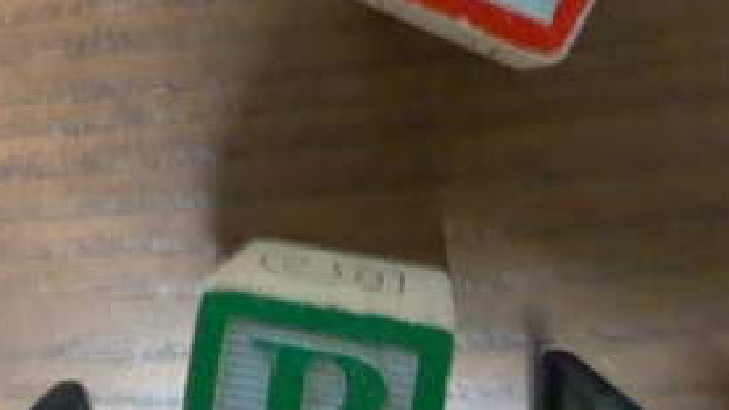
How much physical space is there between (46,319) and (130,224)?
2.1 centimetres

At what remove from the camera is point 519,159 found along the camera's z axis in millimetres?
125

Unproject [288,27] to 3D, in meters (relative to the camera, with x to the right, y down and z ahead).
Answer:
(-0.012, -0.027, 0.125)

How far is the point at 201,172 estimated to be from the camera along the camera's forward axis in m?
0.129

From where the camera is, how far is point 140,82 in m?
0.127

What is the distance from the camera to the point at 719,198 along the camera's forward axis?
0.124 meters

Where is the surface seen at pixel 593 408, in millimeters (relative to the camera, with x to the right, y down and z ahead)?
(21, 19, 83)

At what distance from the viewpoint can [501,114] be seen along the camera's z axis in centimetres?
12.5

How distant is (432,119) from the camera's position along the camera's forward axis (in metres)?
0.125

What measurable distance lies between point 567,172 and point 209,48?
0.055m

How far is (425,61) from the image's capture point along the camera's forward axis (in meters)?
0.124

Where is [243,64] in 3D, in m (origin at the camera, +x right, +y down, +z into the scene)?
(-0.018, -0.021, 0.126)

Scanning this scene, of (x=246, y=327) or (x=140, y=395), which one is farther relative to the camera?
(x=140, y=395)

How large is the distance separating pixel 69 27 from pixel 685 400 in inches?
4.19

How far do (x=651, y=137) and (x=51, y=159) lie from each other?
8.9cm

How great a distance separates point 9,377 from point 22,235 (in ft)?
0.076

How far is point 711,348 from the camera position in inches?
5.01

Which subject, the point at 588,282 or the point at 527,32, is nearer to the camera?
the point at 527,32

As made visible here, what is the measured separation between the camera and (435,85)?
4.91 inches

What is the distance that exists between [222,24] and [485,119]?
4.1 centimetres
